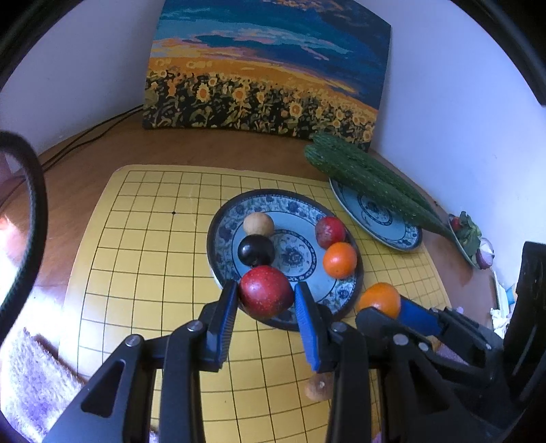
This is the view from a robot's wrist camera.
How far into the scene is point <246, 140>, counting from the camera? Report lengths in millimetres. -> 325 mm
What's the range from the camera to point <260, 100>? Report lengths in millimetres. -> 314 mm
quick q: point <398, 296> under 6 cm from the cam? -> no
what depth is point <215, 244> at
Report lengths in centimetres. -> 16.7 cm
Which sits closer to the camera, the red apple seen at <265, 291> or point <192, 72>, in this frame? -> the red apple seen at <265, 291>
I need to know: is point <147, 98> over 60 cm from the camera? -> no
